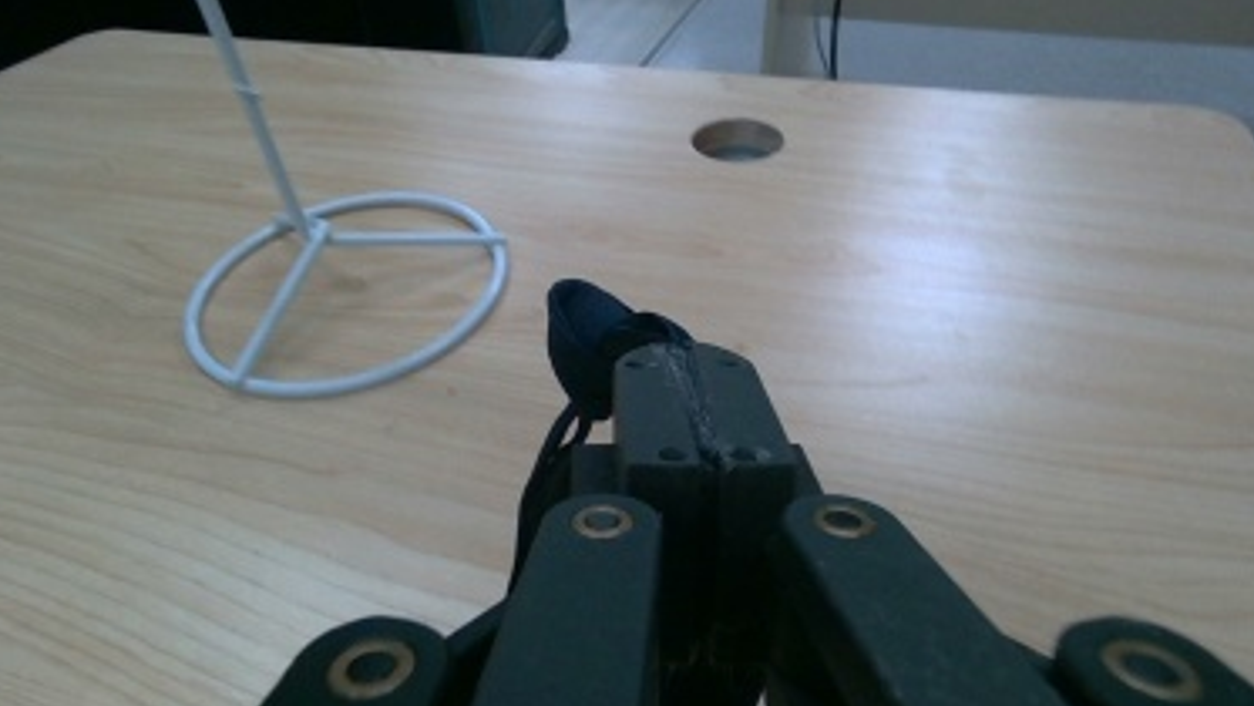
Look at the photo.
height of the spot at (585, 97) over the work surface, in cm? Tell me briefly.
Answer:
Relative to the work surface, the height of the spot at (585, 97) is 0.0 centimetres.
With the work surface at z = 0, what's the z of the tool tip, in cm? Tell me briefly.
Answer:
To bring its tips level with the work surface, the hand must descend 10.8 centimetres.
